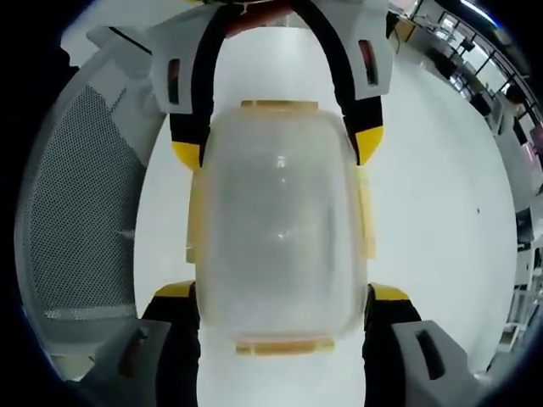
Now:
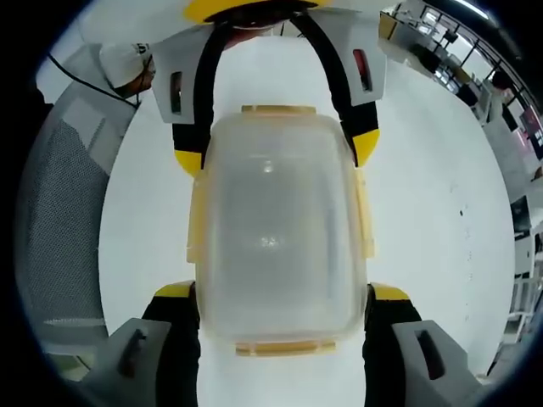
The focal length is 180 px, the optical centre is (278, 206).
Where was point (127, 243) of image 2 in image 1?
[186, 216]
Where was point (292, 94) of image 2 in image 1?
hidden
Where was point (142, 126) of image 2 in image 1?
hidden
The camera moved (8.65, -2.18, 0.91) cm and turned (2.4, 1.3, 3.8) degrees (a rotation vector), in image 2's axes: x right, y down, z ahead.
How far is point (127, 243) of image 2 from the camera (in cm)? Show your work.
In image 1: (186, 216)
Lens distortion: too large to triangulate
Depth ~ 16.1 cm
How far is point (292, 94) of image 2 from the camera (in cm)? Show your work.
In image 1: hidden, so can't triangulate
Depth ~ 23.3 cm
